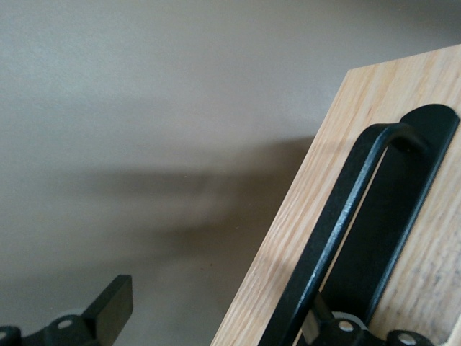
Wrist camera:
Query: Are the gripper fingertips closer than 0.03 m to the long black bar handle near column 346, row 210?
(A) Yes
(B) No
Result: B
